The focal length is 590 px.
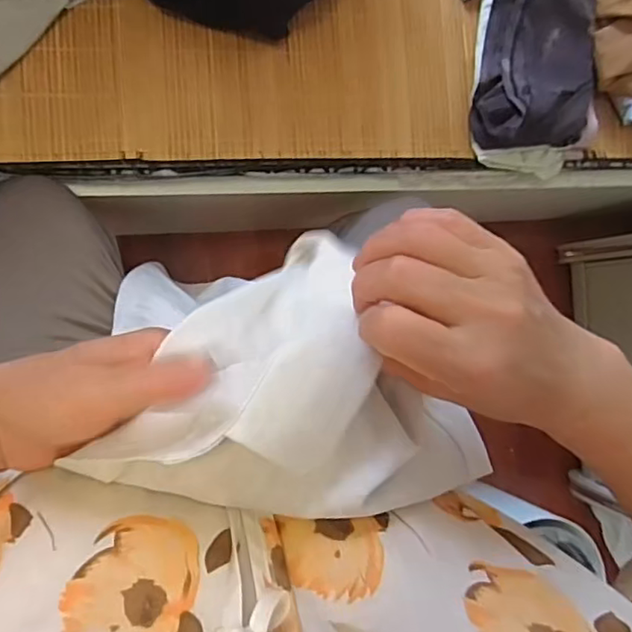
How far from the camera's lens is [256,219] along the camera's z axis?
1.081 meters

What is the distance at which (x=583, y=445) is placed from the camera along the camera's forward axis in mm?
324

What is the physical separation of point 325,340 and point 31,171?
1.593ft

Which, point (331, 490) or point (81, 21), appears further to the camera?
point (81, 21)

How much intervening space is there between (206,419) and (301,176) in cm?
49.7

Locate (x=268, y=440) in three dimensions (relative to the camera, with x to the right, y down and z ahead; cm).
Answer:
(-2.2, 5.4, 26.0)

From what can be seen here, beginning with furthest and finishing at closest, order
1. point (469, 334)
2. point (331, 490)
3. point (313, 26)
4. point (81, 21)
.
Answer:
point (313, 26) → point (81, 21) → point (331, 490) → point (469, 334)

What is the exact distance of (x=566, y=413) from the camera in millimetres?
305

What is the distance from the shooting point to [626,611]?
0.297m

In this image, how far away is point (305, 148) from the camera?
672 mm

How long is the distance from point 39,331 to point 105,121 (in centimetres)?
23.8

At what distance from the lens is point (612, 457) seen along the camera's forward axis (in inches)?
12.90

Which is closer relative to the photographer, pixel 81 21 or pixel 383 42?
pixel 81 21

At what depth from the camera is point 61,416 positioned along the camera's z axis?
0.254m

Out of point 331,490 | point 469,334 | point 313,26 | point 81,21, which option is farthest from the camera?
point 313,26

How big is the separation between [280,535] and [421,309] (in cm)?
13.1

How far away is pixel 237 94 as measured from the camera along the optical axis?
0.655 metres

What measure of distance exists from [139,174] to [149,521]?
46.3 centimetres

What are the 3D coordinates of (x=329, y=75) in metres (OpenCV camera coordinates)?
(0.011, -0.278, 0.679)

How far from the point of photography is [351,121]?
687mm

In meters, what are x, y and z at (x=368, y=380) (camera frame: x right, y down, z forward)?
(0.023, 0.030, 0.286)

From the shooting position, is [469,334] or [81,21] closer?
[469,334]

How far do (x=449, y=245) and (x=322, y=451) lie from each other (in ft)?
0.354
